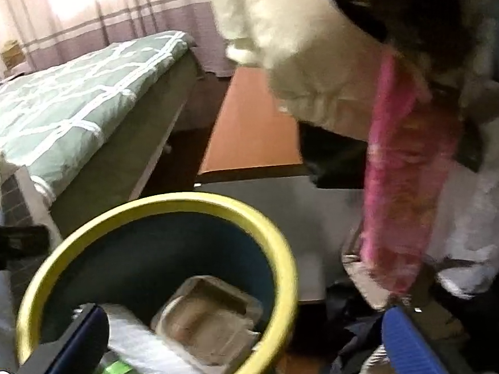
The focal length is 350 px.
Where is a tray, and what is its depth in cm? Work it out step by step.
Position in the image: (208, 317)
Edges: (186, 353), (240, 290)
Size in pixels = √((240 - 186)² + (353 - 290)²) = 83 px
True size ≈ 7.4 cm
Depth = focal length × true size / size in pixels = 350 × 7.4 / 83 = 31.2 cm
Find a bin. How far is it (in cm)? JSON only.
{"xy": [277, 261], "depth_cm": 25.9}
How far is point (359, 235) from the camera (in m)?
0.29
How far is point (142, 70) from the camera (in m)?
1.35
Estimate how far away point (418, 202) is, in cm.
17.2
